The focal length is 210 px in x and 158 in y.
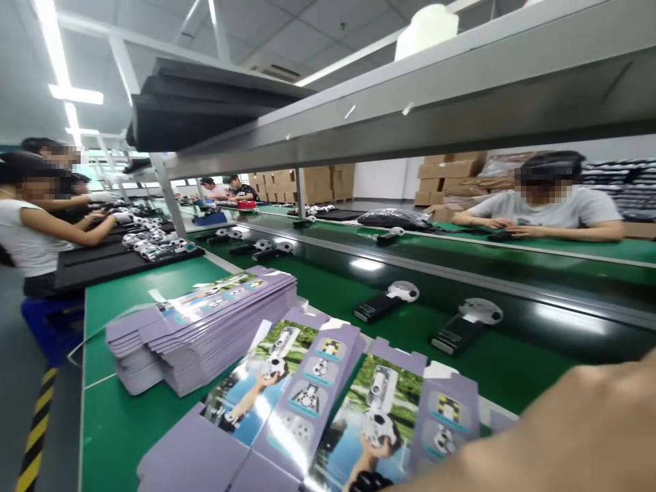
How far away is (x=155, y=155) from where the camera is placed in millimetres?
815

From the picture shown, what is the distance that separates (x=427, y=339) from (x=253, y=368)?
30.3cm

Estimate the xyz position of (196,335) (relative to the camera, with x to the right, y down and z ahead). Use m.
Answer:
(-0.193, 0.175, 0.293)

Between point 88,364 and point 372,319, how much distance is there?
20.80 inches

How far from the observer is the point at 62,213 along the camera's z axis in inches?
61.71

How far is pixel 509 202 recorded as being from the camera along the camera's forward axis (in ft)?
4.132

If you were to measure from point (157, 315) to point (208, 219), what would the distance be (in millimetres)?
1223

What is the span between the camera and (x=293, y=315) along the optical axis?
41.8cm

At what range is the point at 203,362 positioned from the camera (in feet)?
0.979

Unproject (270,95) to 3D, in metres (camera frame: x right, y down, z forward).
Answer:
(-0.116, -0.397, 0.403)

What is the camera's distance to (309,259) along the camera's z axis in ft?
5.878

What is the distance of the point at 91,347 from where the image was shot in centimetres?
35.8

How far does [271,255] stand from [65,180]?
1.119 meters

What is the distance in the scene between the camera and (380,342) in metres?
0.380

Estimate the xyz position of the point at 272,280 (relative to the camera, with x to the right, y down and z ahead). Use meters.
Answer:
(-0.118, 0.095, 0.436)

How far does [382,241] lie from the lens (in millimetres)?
1019
